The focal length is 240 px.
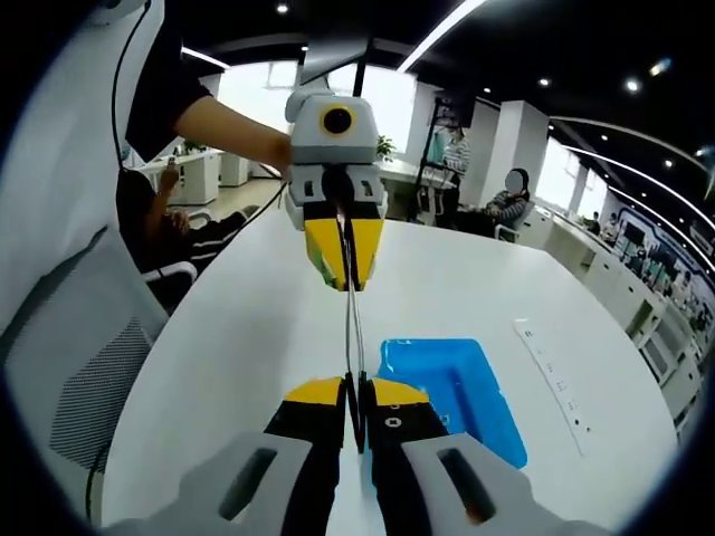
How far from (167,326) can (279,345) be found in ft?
0.569

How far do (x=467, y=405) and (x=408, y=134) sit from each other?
4531 mm

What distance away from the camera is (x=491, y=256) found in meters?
0.623

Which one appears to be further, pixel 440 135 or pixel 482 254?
pixel 440 135

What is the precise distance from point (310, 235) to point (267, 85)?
16.154ft

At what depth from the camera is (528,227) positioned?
2576 millimetres

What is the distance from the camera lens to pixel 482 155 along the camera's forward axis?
383.3cm

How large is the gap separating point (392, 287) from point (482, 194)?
4.509m

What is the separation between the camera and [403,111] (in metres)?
3.525

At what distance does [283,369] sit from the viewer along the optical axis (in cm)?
24.2

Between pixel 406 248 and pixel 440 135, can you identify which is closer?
pixel 406 248

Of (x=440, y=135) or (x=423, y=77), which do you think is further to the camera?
(x=423, y=77)

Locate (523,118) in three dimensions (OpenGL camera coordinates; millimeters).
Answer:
(2742, 2570, -2563)

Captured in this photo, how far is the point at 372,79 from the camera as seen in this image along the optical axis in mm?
3178

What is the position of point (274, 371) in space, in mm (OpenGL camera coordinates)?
(-95, -110, -237)

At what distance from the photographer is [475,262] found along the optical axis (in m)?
0.560

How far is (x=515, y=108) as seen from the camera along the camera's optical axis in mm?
2625

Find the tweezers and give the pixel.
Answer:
(353,323)
